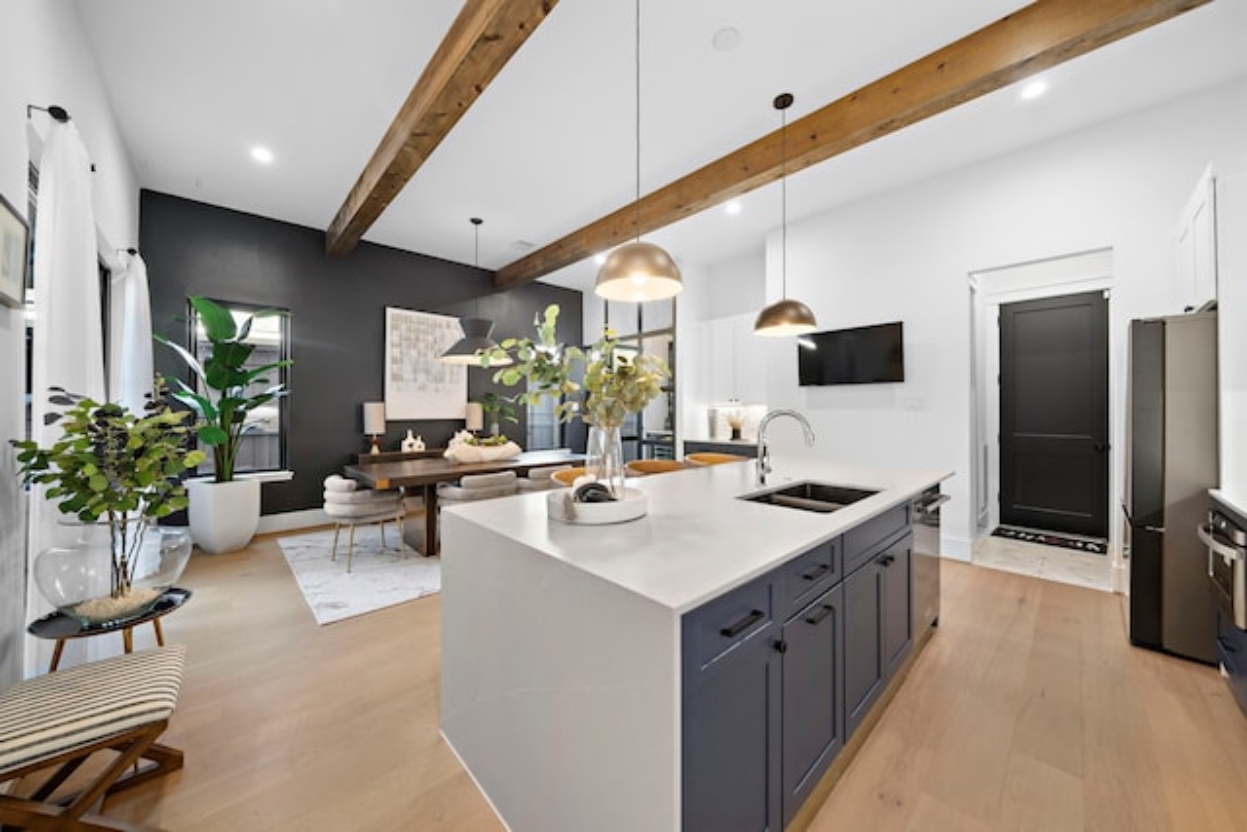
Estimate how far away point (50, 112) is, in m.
1.84
